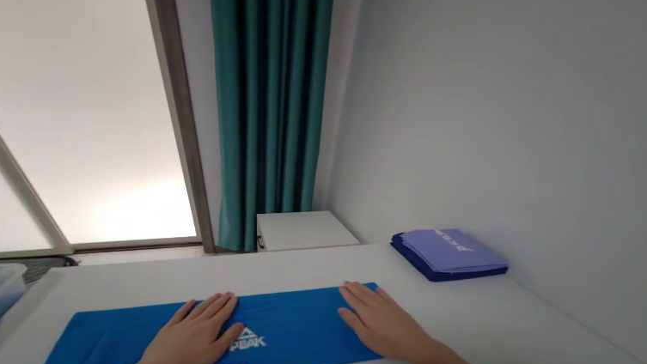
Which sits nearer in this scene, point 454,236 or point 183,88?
point 454,236

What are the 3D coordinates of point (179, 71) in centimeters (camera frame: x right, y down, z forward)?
(-57.9, -57.4, 116.0)

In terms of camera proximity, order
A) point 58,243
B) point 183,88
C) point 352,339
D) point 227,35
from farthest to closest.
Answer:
point 58,243 → point 183,88 → point 227,35 → point 352,339

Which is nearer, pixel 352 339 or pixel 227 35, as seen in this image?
pixel 352 339

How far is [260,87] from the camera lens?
1165mm

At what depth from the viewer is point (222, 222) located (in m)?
1.46

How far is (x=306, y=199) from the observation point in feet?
4.79

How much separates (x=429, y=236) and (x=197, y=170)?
1.18m

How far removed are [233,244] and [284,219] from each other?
1.250 feet

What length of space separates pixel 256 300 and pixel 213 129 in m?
1.08

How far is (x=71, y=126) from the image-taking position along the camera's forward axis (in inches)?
66.68

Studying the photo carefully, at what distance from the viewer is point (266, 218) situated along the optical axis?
1466mm

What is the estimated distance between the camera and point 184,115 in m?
1.23

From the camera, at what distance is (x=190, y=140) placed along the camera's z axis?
50.24 inches

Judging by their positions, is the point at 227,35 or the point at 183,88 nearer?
the point at 227,35

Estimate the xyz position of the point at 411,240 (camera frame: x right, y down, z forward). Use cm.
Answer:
(20.6, 18.3, 63.5)

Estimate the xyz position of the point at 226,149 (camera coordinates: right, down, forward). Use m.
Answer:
(-0.442, -0.193, 1.248)

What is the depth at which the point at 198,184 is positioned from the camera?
1410 mm

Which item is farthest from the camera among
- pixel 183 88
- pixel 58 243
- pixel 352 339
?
pixel 58 243

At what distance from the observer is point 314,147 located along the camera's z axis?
4.336 ft

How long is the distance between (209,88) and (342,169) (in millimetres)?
759

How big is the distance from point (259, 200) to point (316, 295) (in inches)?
41.67

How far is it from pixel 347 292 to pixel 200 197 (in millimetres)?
1268
